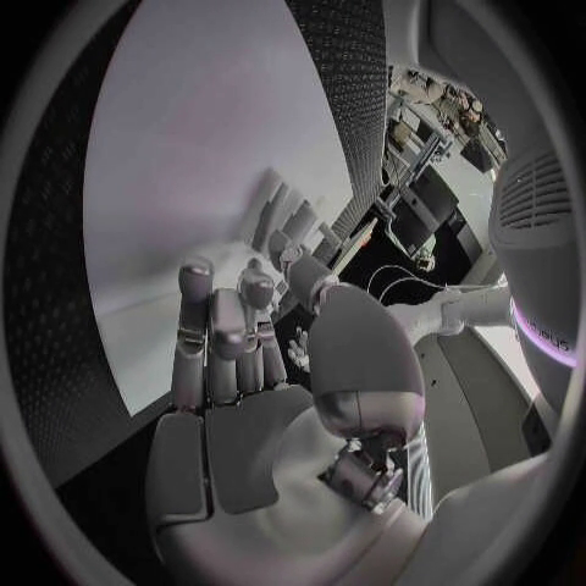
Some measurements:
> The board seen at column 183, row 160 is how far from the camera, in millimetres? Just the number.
61
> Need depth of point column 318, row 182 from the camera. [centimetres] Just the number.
17.1
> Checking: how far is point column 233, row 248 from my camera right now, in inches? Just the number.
5.7
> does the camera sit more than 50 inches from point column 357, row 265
Yes.
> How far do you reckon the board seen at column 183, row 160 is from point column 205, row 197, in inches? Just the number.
1.0
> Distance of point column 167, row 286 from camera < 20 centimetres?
Yes.
